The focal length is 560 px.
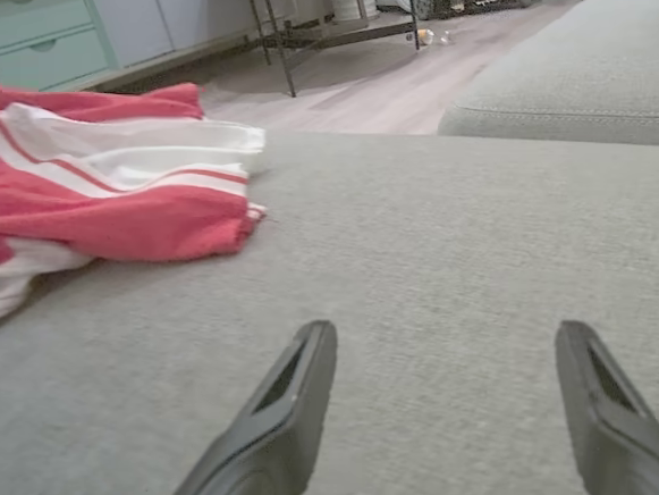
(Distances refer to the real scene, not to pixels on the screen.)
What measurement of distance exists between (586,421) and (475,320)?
10.9 centimetres

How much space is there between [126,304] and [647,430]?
22.8cm

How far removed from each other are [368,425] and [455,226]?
0.117 metres

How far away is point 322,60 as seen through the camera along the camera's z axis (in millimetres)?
2611

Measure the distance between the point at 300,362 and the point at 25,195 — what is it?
243 millimetres

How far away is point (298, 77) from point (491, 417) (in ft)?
7.810

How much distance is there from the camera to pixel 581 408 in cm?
8.2

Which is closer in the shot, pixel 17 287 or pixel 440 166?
pixel 17 287

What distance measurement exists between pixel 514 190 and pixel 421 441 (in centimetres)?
16.5

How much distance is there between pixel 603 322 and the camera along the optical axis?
0.168 meters

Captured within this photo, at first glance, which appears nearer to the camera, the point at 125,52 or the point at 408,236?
the point at 408,236

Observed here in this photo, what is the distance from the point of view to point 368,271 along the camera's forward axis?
0.231 meters

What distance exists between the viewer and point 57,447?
0.192 meters

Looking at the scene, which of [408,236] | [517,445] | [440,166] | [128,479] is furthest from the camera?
[440,166]

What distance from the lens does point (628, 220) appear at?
0.726 ft

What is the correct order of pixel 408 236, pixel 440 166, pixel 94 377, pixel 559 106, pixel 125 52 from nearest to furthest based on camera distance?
1. pixel 94 377
2. pixel 408 236
3. pixel 440 166
4. pixel 559 106
5. pixel 125 52

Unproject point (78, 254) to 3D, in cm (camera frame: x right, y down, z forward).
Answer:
(-11.6, 0.4, 29.0)

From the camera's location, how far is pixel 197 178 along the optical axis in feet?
0.942

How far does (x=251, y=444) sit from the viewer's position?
3.17 inches

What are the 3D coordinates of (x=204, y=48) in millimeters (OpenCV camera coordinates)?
(-509, -835, 2570)

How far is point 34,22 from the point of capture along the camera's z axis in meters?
2.088

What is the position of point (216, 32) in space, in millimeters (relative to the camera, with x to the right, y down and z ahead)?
(-468, -915, 2601)

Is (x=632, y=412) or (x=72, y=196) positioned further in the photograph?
(x=72, y=196)
